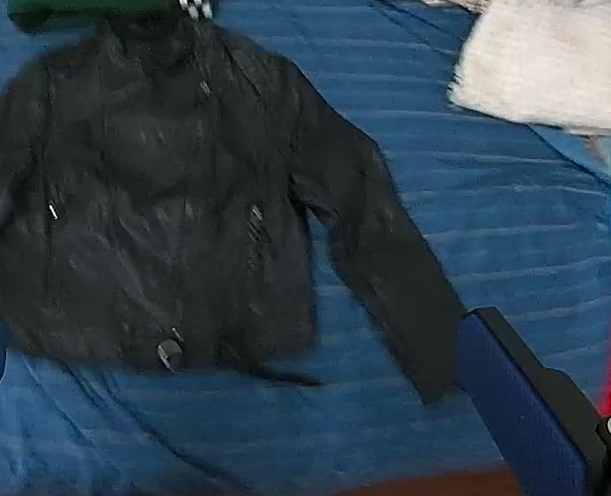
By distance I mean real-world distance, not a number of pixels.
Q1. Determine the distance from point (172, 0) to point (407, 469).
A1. 72.0 cm

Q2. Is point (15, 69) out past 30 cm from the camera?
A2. Yes

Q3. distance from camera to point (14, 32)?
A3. 68.9 cm

